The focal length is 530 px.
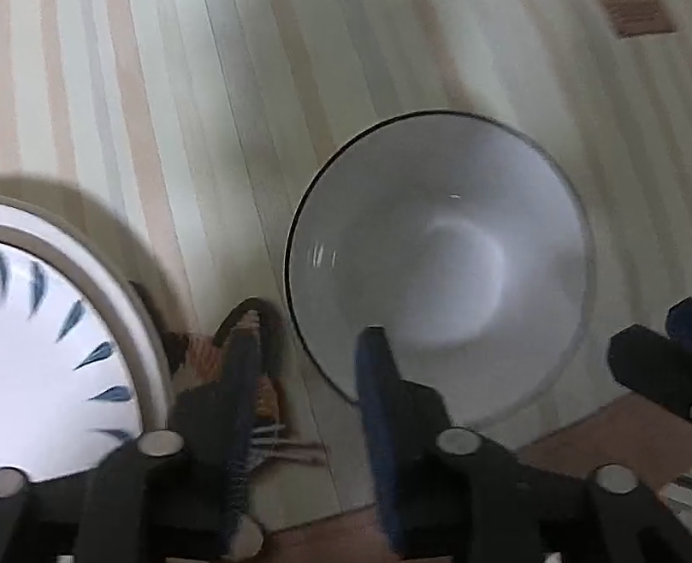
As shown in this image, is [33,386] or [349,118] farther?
[349,118]

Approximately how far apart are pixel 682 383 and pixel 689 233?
0.271 metres

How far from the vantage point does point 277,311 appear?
262 mm

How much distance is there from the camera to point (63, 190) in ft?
0.801

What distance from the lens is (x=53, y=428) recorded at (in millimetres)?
223

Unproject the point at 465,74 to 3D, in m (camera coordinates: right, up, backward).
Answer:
(0.071, 0.117, -0.282)

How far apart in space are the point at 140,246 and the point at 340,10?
0.566ft

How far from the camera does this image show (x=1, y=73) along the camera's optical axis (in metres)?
0.237

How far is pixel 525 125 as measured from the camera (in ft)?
0.942

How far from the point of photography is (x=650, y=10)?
1.016ft

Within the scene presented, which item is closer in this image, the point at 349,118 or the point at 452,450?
the point at 452,450

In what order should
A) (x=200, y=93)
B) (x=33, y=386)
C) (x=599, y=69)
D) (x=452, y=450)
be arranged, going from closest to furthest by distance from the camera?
(x=452, y=450) < (x=33, y=386) < (x=200, y=93) < (x=599, y=69)

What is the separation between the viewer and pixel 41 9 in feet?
0.791

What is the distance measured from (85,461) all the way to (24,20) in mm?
250

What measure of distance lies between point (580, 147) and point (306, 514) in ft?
0.863

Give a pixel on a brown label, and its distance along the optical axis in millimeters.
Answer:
[633,10], 307 millimeters

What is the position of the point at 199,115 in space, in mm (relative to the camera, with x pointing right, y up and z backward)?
(-77, 86, -257)

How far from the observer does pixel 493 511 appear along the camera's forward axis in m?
0.058
